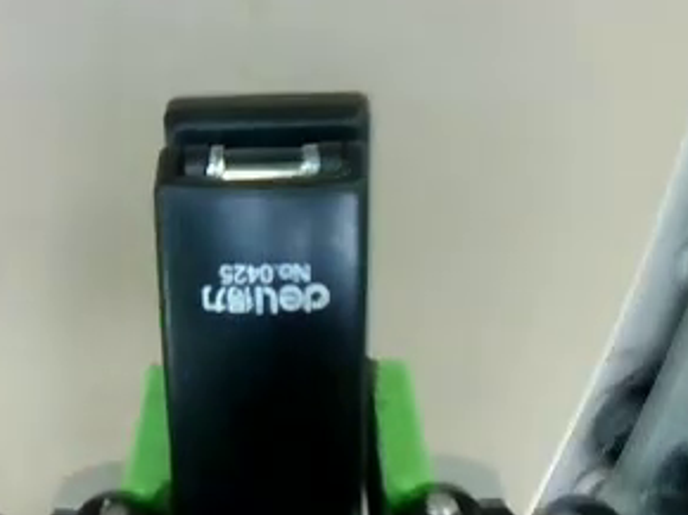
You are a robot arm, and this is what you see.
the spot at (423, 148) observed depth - 36 cm
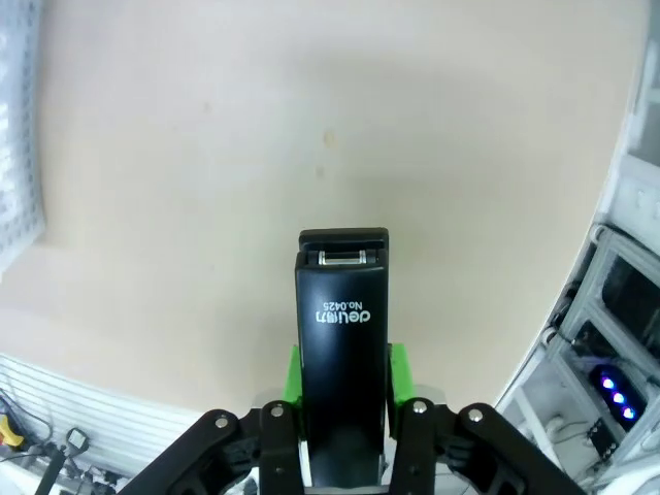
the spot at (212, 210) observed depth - 24 cm
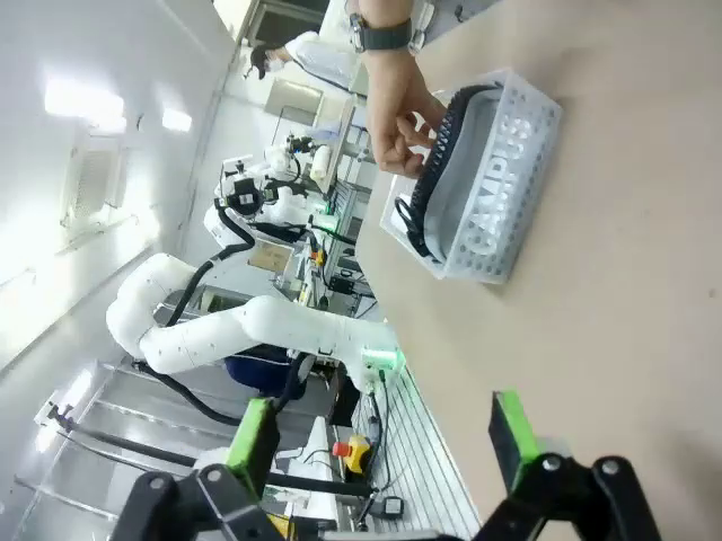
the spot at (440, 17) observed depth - 273 cm
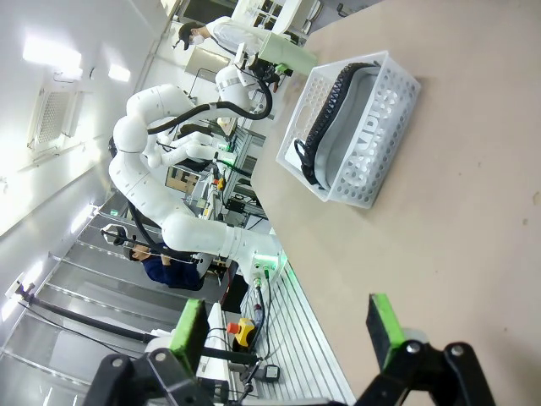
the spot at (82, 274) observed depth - 323 cm
